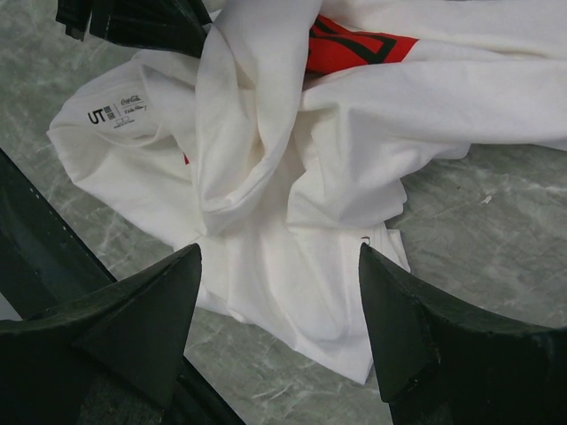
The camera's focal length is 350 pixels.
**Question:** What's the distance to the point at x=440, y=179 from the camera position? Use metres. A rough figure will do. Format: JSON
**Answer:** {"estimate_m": 0.26}

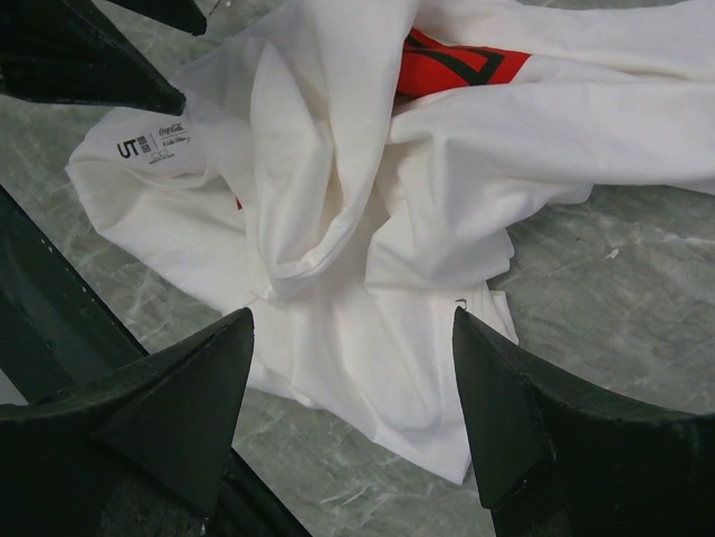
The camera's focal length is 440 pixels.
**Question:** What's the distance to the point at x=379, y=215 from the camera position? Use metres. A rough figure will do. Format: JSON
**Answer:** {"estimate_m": 0.27}

